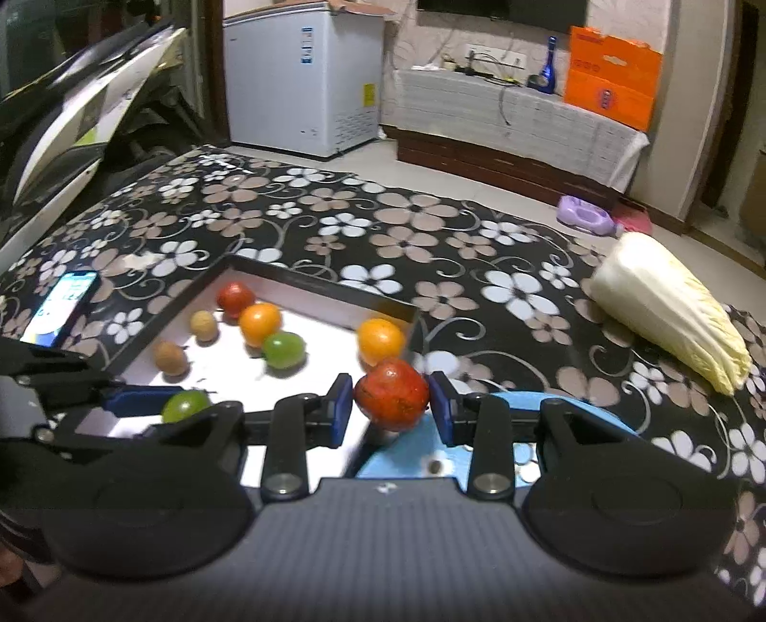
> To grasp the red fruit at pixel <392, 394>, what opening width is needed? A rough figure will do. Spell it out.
Three centimetres
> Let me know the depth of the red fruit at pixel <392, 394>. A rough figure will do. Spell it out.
Thirteen centimetres
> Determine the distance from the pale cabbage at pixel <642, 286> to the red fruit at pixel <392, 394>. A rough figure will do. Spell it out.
Twenty-six centimetres
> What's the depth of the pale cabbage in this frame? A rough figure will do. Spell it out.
Twenty-five centimetres
